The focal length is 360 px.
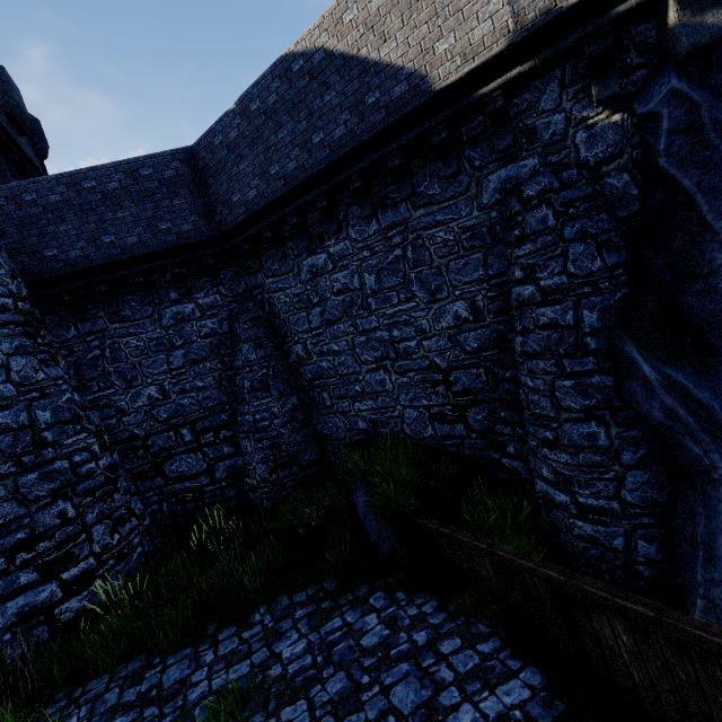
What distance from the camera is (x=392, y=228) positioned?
314 inches

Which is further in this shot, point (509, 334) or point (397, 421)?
point (397, 421)

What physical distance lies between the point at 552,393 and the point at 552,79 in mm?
5066

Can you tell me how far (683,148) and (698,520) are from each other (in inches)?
190

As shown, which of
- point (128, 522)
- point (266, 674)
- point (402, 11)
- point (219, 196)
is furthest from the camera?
point (219, 196)

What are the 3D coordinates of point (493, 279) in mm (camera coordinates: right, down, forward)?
(2603, -1606, 7090)

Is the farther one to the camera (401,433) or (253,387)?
(253,387)

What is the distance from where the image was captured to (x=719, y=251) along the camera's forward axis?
4562mm

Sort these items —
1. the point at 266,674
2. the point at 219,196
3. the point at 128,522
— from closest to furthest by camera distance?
the point at 266,674, the point at 128,522, the point at 219,196

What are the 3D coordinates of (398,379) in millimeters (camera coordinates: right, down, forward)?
(932, 459, 8906)

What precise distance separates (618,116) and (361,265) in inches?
206

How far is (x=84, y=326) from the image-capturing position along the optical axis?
10.5 metres

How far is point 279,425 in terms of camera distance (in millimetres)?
10297

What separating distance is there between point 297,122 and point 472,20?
3.93 metres

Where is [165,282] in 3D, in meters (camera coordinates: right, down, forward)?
(-5.84, -2.34, 10.77)

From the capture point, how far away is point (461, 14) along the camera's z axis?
5.84m

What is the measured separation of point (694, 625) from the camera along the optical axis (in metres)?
2.79

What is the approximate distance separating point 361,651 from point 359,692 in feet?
2.05

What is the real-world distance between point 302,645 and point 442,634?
2.16m

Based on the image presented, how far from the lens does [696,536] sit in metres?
4.57

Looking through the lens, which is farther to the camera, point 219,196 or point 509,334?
point 219,196

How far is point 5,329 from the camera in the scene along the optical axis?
26.2 feet

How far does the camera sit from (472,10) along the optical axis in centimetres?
575
